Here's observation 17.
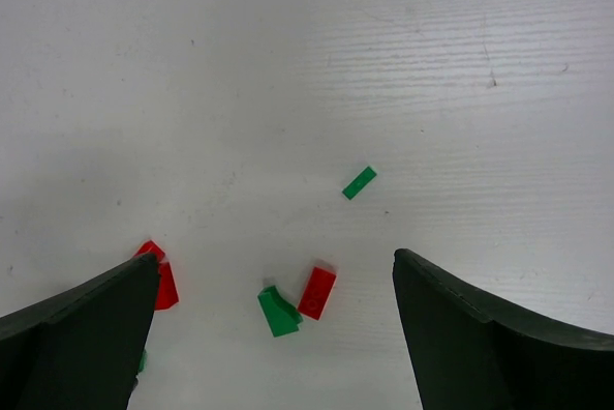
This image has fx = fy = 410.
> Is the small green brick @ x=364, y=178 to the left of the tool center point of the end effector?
No
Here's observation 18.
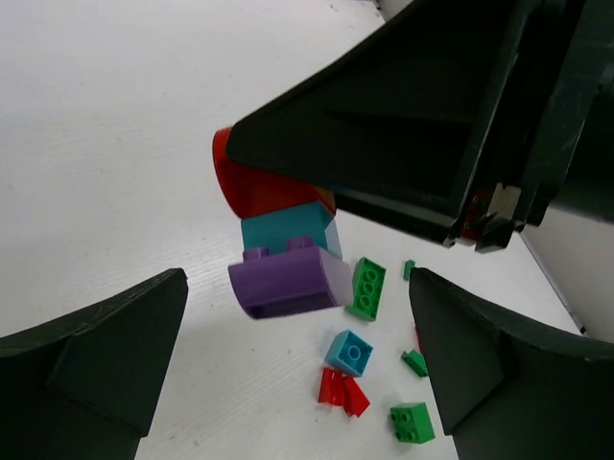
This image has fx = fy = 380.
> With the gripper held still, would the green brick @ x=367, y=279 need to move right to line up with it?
No
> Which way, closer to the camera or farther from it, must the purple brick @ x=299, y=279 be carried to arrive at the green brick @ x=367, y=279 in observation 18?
Farther
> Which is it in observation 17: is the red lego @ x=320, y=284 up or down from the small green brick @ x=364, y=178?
Down
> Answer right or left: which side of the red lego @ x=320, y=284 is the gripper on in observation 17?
Left
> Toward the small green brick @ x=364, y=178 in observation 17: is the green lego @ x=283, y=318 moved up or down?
Up
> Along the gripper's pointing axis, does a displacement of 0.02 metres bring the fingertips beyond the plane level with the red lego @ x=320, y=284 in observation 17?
No
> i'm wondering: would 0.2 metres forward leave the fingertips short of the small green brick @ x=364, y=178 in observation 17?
No
